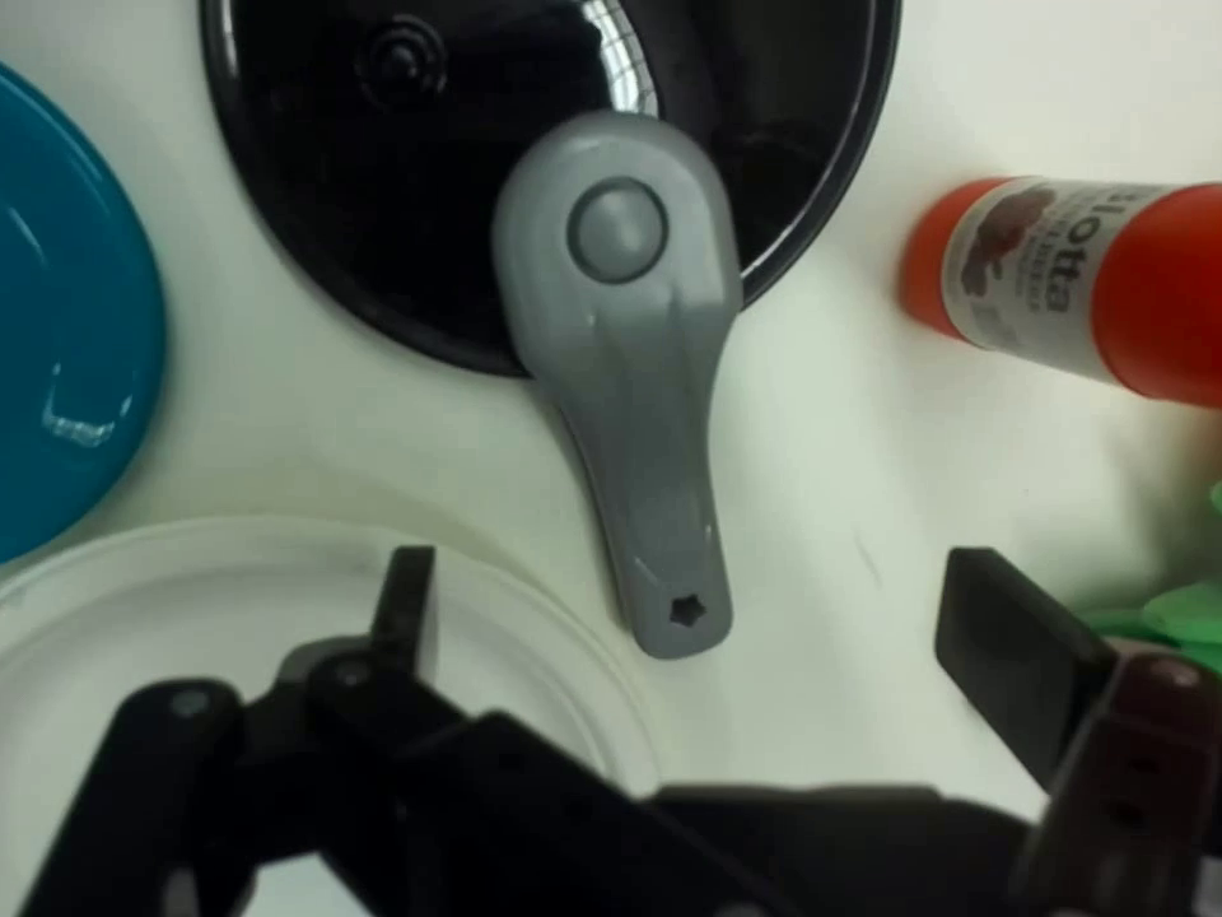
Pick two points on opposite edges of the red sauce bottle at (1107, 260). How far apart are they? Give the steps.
True span ≈ 3.2 cm
Edge pixels: (1103, 382), (1110, 182)
Span in the image = √((1110 - 1103)² + (382 - 182)²) = 200 px
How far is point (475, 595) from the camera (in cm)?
19.5
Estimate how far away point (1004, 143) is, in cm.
18.5
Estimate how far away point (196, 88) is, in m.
0.163
